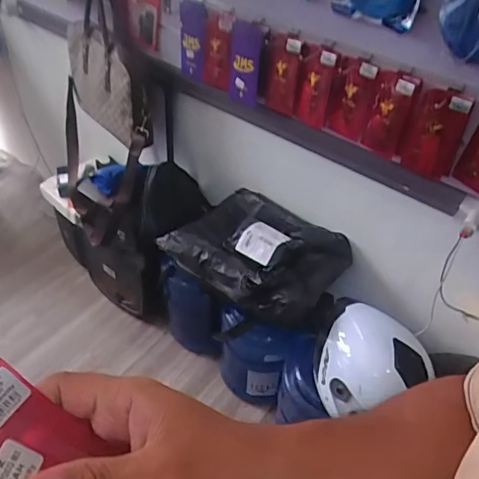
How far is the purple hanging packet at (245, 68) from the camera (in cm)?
100.5
